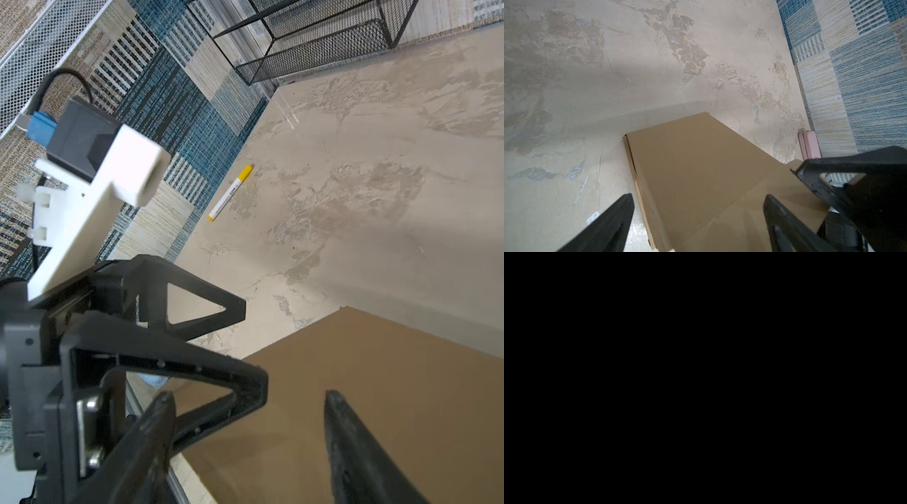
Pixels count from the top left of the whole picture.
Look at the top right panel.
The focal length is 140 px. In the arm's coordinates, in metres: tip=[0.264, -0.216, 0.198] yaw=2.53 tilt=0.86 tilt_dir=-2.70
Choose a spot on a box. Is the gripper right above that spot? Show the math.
Box: at (696, 161)
Spot straight below the gripper: (647, 177)
Gap right in the image ≈ 0.033 m
Gap up in the image ≈ 0.026 m
Image right, in the arm's axes = (cos(yaw), sin(yaw)) = (cos(2.53), sin(2.53)) = (-0.819, 0.574)
Image up, in the arm's axes = (-sin(yaw), cos(yaw)) = (-0.574, -0.819)
Move = gap right × image right + gap up × image up = 0.033 × (-0.819, 0.574) + 0.026 × (-0.574, -0.819) = (-0.042, -0.002) m
New position = tip + move = (0.264, -0.216) + (-0.042, -0.002) = (0.222, -0.218) m
Length of the move = √((-0.042)² + (-0.002)²) = 0.042 m
Lined up (within 0.02 m)? 0.042 ≥ 0.02, so no
